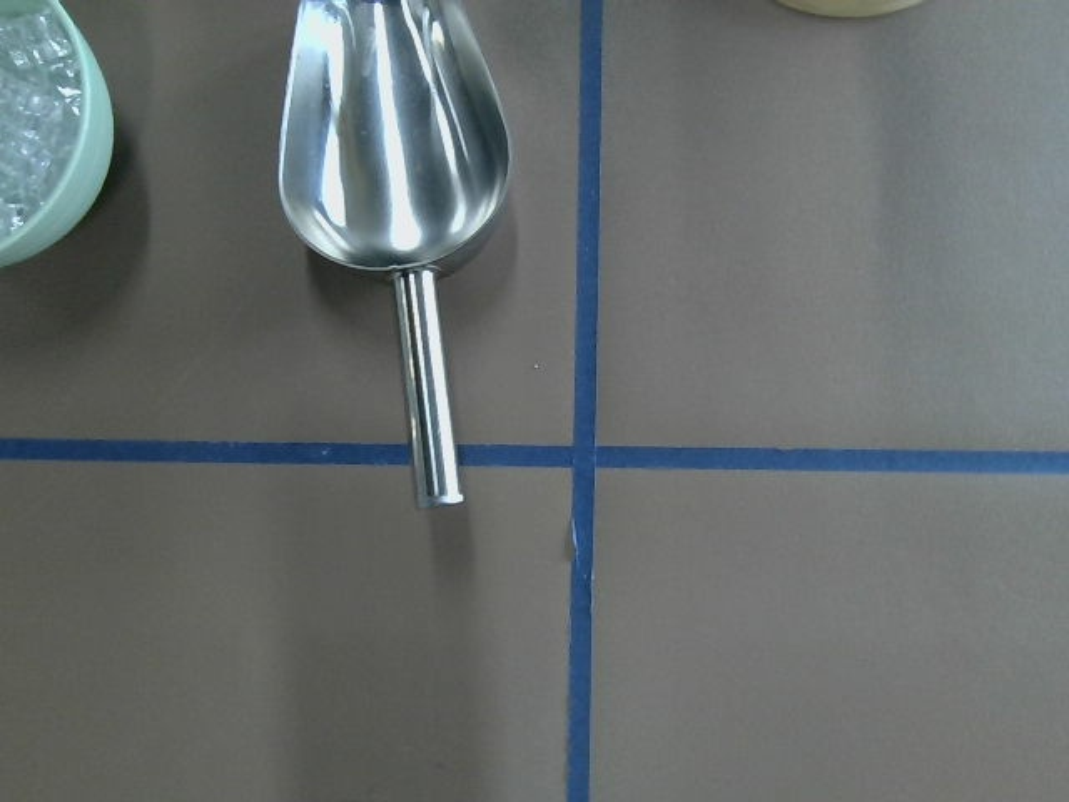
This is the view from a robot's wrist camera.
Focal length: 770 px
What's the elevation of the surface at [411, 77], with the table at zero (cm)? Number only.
2.1
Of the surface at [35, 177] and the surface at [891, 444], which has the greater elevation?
surface at [35, 177]
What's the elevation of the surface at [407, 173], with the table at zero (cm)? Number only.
2.3
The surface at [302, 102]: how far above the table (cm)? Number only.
2.7
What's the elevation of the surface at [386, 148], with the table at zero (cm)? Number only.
2.3
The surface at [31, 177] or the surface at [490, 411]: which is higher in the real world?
surface at [31, 177]
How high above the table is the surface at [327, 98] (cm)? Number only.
2.4
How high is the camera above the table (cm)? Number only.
35.1
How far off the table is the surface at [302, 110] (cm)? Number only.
2.8
